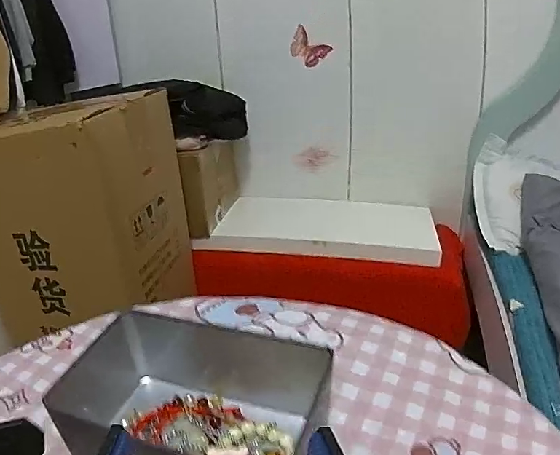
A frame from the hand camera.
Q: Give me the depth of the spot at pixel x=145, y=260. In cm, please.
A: Close to 91.6cm.
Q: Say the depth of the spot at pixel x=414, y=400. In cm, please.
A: About 28.8cm from the camera.
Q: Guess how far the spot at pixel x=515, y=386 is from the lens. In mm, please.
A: Close to 708mm.
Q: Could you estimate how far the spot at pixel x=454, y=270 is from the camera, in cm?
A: The spot at pixel x=454, y=270 sits about 114.3cm away.
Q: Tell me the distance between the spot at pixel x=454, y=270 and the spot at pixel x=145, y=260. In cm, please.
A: That's roughly 78.3cm.
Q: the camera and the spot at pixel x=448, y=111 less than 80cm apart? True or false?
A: false
